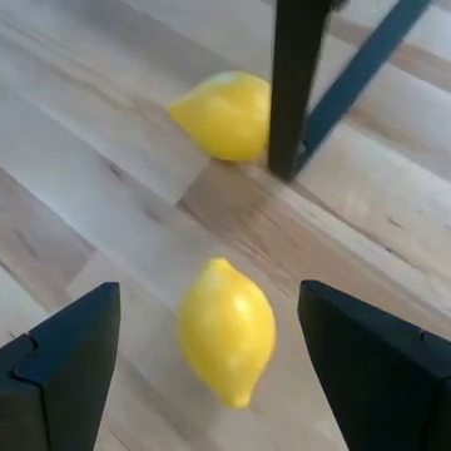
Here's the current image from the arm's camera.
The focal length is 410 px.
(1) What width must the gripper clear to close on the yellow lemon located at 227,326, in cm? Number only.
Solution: 4.5
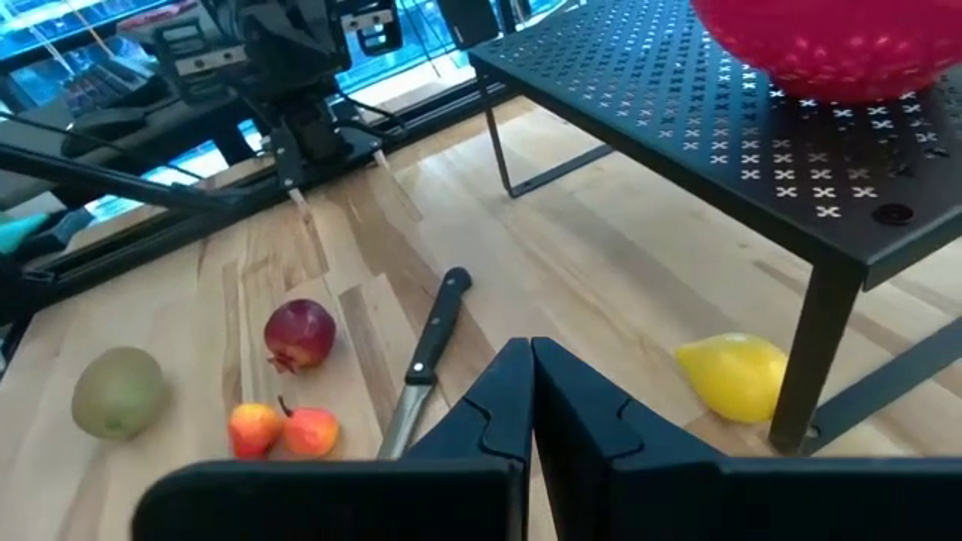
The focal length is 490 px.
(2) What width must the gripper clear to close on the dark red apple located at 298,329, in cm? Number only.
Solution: 4.8
